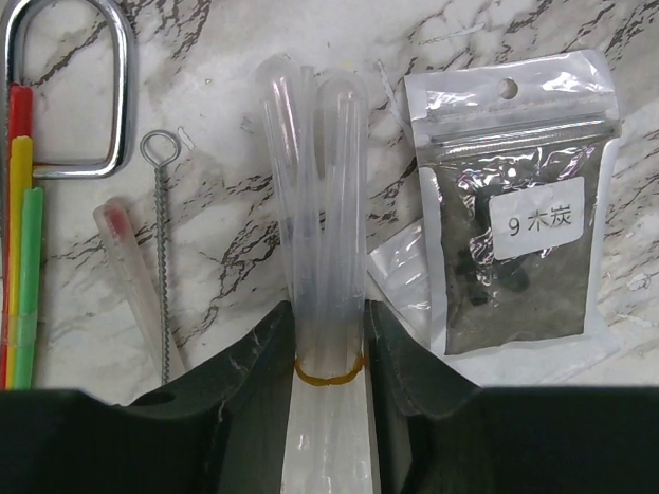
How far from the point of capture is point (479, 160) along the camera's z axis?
0.421ft

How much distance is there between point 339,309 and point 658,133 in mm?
115

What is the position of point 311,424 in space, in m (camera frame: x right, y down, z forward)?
(-0.007, 0.068, 0.175)

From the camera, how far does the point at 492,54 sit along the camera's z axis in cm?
12.5

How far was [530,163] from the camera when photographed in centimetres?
12.8

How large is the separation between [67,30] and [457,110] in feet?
0.333

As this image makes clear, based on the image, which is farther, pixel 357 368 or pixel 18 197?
pixel 357 368

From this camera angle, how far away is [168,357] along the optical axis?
15.6cm

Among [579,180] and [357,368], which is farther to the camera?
[357,368]

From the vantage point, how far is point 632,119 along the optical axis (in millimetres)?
135

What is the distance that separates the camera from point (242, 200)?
13.6 centimetres

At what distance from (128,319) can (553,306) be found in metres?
0.140

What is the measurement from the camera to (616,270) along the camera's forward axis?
158 millimetres

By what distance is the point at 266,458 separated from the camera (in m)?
0.092

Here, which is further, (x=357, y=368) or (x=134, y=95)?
(x=357, y=368)

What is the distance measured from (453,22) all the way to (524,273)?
0.253ft

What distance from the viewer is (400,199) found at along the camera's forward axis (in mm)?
140

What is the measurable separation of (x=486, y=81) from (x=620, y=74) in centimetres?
4.2

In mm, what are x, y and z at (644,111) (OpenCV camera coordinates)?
(97, -42, 135)

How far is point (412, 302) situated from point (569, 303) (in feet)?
0.174

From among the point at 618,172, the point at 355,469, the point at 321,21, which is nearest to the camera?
the point at 321,21

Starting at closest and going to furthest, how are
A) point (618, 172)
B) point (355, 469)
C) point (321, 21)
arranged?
point (321, 21), point (618, 172), point (355, 469)

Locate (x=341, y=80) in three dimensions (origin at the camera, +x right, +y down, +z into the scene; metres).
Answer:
(0.003, -0.045, 0.124)
